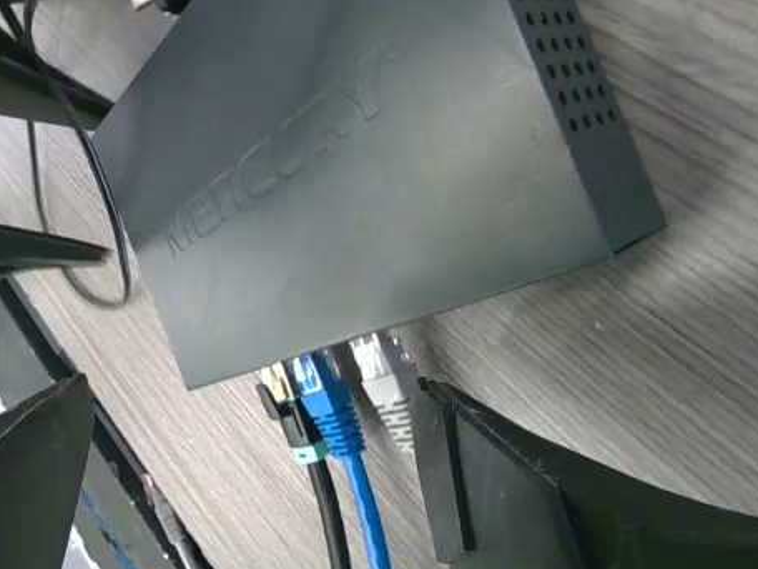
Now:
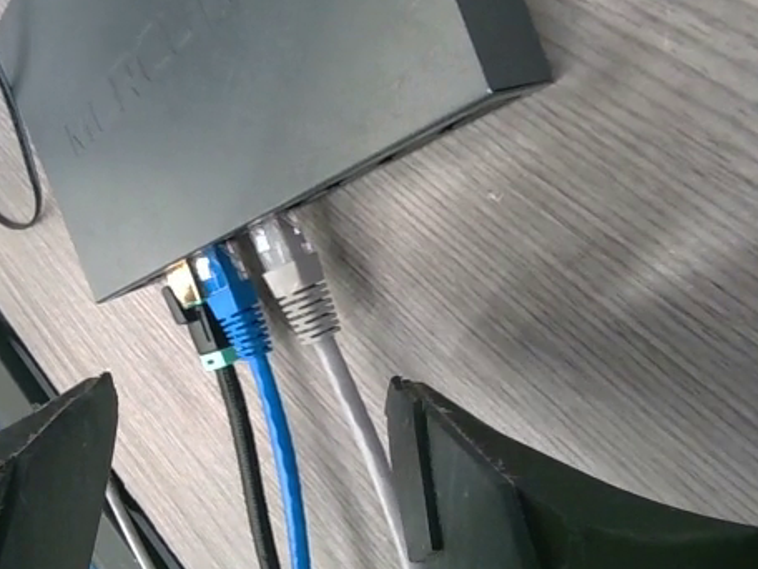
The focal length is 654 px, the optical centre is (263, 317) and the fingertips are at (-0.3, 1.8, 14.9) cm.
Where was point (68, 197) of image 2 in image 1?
[163, 290]
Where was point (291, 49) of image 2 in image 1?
[399, 187]
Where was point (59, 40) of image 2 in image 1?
[162, 149]
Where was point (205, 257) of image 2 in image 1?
[300, 358]
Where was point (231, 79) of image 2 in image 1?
[336, 206]
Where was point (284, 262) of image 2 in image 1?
[383, 373]
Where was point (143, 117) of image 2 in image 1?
[244, 229]
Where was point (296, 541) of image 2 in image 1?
out of view
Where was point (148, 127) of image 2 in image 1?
[249, 238]
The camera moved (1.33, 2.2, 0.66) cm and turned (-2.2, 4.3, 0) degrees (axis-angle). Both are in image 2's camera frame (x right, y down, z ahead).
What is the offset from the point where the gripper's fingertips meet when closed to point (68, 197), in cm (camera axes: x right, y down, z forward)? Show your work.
Match in image 1: (163, 290)
Lens distortion: small
With the camera's turn undone = (163, 290) rotated by (2.2, -4.3, 0) degrees = (112, 264)
Shift in y = 264 − 197 = 67 px
Pixels from centre = 264 − 317 = -53 px
Depth = (focal length × move down − pixels from centre × move ahead) ÷ shift = (654 × 2.2 − (-53) × 0.66) ÷ 67 = (1438.8 − (-34.98)) ÷ 67 = 1473.78 ÷ 67 = 22.0 cm
Right of the camera = (x − centre x) × depth ÷ focal length = (68 − 263) × 22.0 ÷ 654 = -6.6 cm
Down from the camera = (y − centre y) × depth ÷ focal length = (197 − 317) × 22.0 ÷ 654 = -4.0 cm
Offset = (right, down, depth) − fingertips = (-6.6, -4.0, 22.0) − (-0.3, 1.8, 14.9) = (-6.3, -5.8, 7.1) cm
Would the fingertips close on that exact spot? no
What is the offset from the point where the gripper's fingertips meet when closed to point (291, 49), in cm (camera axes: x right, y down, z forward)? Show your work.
Match in image 1: (399, 187)
Lens distortion: small
With the camera's turn undone = (399, 187) rotated by (2.2, -4.3, 0) degrees = (349, 162)
Shift in y = 162 − 49 = 113 px
Pixels from centre = 162 − 317 = -155 px
Depth = (focal length × move down − pixels from centre × move ahead) ÷ shift = (654 × 2.2 − (-155) × 0.66) ÷ 113 = (1438.8 − (-102.3)) ÷ 113 = 1541.1 ÷ 113 = 13.6 cm
Right of the camera = (x − centre x) × depth ÷ focal length = (291 − 263) × 13.6 ÷ 654 = 0.6 cm
Down from the camera = (y − centre y) × depth ÷ focal length = (49 − 317) × 13.6 ÷ 654 = -5.6 cm
Offset = (right, down, depth) − fingertips = (0.6, -5.6, 13.6) − (-0.3, 1.8, 14.9) = (0.9, -7.4, -1.3) cm
Would the fingertips close on that exact spot? no
